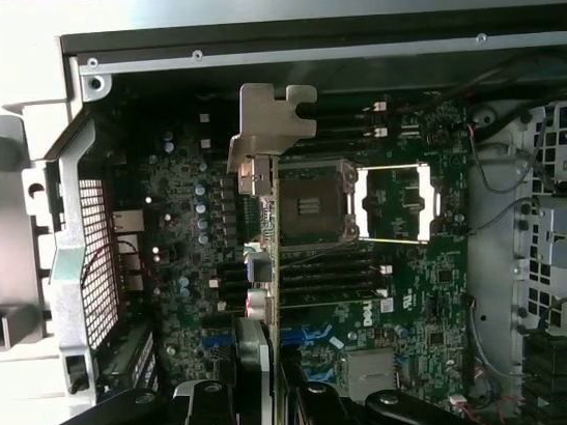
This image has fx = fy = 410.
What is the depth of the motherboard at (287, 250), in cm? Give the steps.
True span: about 30.3 cm
Endpoints: (120, 251), (467, 250)
Span in pixels = sqrt((467 - 120)^2 + (251 - 250)^2) = 347 px
Distance = focal length * true span / span in pixels = 410 * 30.3 / 347 = 35.8 cm
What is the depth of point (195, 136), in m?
0.342
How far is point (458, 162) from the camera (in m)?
0.353
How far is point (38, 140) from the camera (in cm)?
20.0
